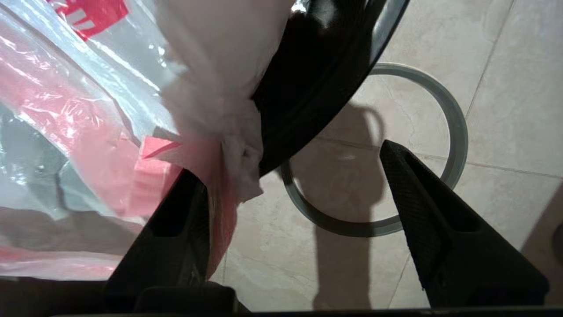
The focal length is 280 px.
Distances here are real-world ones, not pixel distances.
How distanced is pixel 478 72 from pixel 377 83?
125 mm

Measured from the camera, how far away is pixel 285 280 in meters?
0.493

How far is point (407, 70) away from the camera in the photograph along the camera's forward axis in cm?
35.4

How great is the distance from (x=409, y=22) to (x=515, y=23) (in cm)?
12.3

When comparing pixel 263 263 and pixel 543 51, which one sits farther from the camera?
pixel 263 263

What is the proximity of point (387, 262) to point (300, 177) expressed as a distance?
218 mm

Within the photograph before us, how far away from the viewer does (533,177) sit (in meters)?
0.408

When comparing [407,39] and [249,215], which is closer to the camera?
[407,39]

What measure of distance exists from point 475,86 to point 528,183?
0.588ft

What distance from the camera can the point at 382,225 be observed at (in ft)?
1.456

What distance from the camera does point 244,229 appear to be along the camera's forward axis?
1.491 feet

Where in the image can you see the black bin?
[316,53]

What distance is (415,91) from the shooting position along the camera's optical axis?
365 millimetres

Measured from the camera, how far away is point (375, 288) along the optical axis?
496 millimetres

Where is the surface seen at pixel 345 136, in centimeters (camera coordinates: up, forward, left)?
(3.1, 39.1, -8.6)

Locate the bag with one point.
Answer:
(229,132)

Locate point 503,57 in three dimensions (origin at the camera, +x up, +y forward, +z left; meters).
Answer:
(0.125, 0.346, -0.271)

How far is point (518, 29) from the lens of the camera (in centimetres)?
33.3

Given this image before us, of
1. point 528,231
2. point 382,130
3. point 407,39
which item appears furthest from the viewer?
point 528,231
